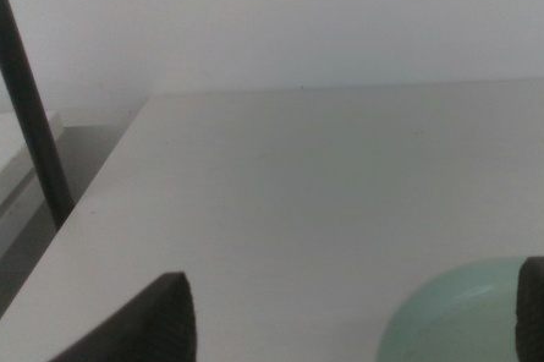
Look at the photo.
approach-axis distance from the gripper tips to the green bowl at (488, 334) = 155mm
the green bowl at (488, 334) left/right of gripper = right
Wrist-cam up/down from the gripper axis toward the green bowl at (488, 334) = down
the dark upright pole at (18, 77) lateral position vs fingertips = left: 222mm
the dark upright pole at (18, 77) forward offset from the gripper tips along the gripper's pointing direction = 271mm
